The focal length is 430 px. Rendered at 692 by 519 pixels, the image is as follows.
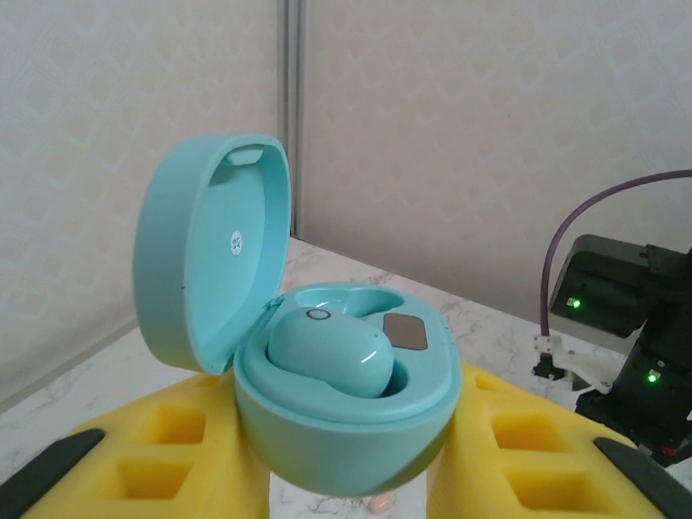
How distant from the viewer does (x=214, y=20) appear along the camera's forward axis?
560mm

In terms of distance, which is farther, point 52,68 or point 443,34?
point 443,34

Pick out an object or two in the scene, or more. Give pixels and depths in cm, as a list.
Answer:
- open charging case [346, 433]: 5.8 cm

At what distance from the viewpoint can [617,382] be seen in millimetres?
351

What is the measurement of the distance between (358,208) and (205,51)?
0.367 m

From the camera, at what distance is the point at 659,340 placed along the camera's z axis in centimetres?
31.5

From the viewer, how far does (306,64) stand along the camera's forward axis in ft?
2.354

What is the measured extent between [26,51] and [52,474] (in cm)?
46.8

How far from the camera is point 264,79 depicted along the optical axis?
0.690 m

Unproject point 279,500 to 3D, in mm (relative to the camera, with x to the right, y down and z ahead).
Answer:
(-59, 223, 390)

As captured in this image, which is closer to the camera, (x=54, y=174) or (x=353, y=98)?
(x=54, y=174)

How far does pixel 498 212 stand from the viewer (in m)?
0.678

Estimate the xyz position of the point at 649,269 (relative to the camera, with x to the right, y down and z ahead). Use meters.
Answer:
(0.221, 0.008, 0.303)

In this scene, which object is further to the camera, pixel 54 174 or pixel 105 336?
pixel 105 336

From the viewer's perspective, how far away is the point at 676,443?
31.5 cm

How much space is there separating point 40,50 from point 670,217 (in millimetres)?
764

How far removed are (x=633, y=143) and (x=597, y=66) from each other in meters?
0.111

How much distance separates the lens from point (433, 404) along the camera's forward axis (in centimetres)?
6.4
